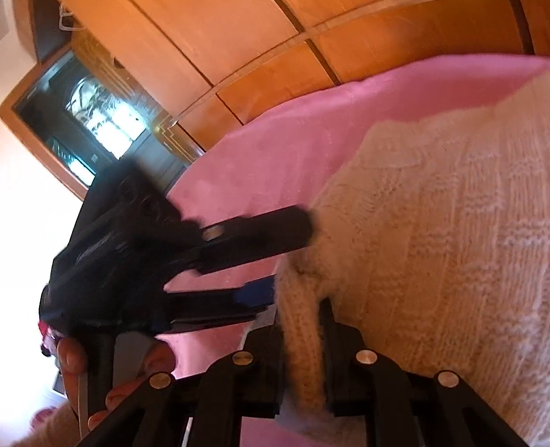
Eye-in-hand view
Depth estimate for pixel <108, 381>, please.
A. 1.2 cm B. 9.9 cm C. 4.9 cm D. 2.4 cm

B

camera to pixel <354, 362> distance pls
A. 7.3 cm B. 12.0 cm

A

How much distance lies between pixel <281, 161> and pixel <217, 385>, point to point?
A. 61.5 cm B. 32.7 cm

B

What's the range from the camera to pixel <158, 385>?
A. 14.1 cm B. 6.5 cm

B

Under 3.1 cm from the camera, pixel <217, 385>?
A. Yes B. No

B

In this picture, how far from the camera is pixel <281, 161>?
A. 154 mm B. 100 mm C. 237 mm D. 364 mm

D

